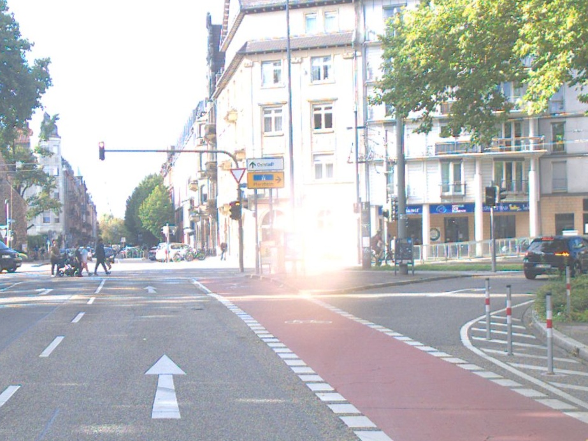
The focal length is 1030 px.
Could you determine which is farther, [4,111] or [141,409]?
[4,111]

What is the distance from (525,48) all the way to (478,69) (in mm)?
4427

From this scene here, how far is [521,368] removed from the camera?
42.3 feet

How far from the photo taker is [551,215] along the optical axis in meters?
77.8

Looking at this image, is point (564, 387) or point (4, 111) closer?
point (564, 387)

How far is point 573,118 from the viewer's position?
77226 mm

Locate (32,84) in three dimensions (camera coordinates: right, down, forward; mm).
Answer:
(-11711, -5845, 45472)

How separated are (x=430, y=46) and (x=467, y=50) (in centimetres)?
372

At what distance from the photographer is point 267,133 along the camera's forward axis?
260 ft

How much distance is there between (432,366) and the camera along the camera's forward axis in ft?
42.7

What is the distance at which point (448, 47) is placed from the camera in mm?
32406

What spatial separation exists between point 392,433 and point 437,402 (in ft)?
5.59

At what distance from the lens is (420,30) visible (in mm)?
30813

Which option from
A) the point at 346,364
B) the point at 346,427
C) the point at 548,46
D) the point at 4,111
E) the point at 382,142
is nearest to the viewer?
the point at 346,427

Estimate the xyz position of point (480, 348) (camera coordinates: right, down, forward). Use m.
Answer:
(2.67, 1.76, 15.08)

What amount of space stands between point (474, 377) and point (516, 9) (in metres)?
20.9

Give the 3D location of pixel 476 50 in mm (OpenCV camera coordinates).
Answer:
(5761, -5137, 33485)

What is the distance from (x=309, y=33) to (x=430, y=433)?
236 ft

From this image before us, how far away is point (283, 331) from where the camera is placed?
17.4 meters

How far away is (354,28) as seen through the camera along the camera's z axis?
77799 mm

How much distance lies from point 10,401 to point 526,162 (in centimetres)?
7063

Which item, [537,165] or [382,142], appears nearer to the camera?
[382,142]

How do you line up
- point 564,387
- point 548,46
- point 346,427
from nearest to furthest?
point 346,427
point 564,387
point 548,46
